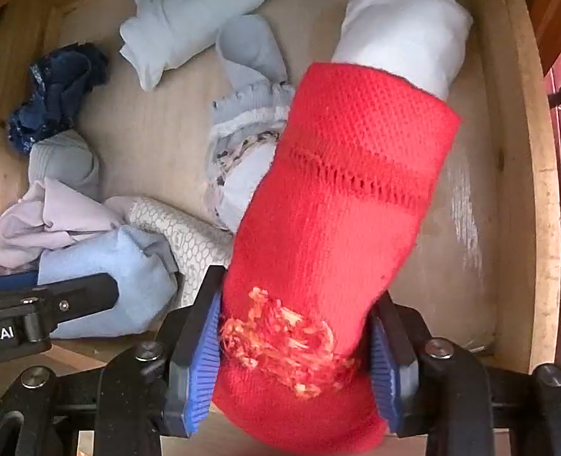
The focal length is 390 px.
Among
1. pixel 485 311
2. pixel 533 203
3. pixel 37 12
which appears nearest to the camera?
pixel 533 203

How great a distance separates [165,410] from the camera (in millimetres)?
73

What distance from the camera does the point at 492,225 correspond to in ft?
0.605

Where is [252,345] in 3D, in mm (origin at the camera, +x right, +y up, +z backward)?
(-7, -31, -99)

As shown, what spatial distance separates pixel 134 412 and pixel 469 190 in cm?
18.5

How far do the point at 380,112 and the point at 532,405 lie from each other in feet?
0.251

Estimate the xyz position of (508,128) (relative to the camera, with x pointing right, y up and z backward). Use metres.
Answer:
(0.100, 0.041, -0.146)

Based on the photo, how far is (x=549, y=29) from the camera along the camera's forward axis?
14.5 cm

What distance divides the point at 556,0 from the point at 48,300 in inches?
10.45

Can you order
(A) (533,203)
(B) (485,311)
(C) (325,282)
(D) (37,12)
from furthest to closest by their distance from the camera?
(D) (37,12)
(B) (485,311)
(A) (533,203)
(C) (325,282)

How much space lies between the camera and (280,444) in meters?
0.107

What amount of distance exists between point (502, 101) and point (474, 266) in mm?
86

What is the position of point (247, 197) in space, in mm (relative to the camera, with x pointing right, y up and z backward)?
(-17, 15, -195)

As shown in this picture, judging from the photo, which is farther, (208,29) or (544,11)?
(208,29)

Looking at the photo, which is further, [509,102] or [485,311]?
[485,311]

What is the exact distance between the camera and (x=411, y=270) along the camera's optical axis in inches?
7.88

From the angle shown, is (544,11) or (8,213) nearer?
(544,11)

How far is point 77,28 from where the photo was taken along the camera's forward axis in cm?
29.7

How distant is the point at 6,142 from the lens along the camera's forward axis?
0.272 metres

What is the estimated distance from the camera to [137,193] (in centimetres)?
26.3

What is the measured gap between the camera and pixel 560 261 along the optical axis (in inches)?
4.42

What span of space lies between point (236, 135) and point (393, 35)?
3.77 inches

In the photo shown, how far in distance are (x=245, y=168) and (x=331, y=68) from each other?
10.4cm
